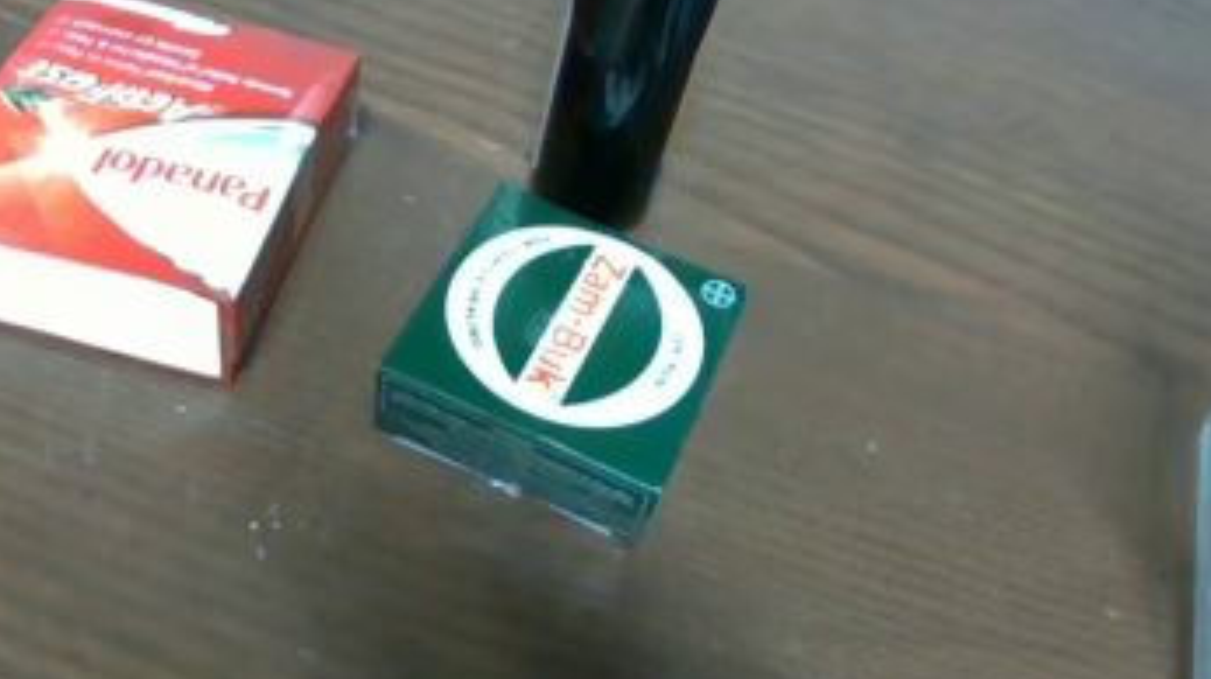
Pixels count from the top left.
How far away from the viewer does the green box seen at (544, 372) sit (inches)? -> 9.2
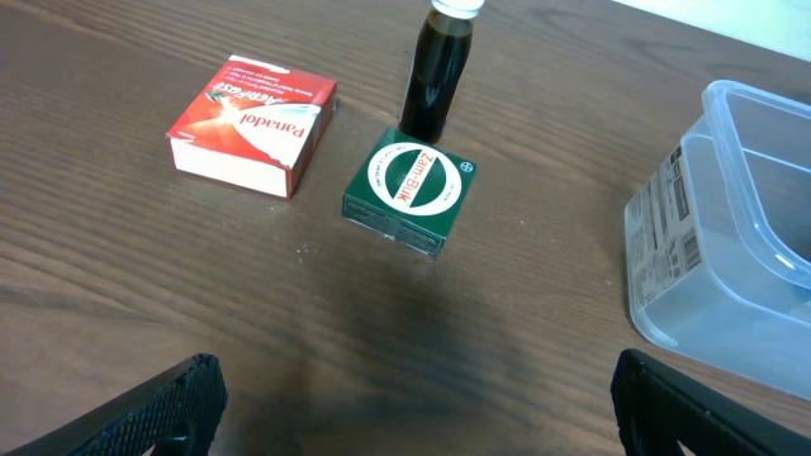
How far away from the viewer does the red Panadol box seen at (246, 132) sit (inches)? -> 9.2
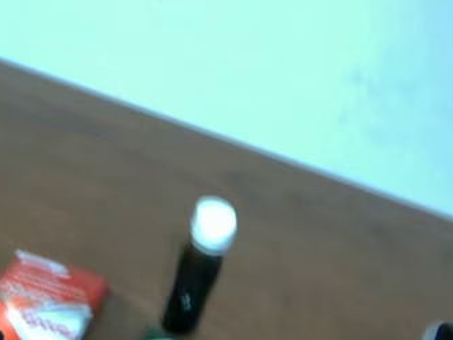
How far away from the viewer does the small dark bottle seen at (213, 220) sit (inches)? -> 12.1
